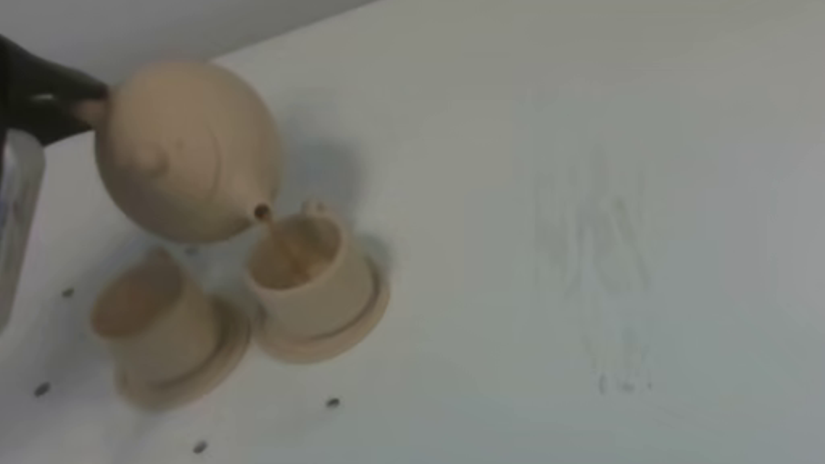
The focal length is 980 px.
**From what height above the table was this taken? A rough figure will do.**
~39 cm

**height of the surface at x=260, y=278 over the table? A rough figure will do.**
~5 cm

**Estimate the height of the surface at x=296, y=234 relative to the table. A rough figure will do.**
~5 cm

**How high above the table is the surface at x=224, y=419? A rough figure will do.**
~0 cm

